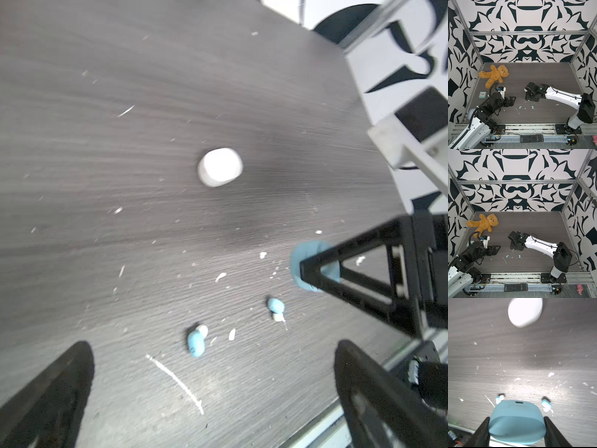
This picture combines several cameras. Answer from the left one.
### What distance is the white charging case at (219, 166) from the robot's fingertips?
0.243 m

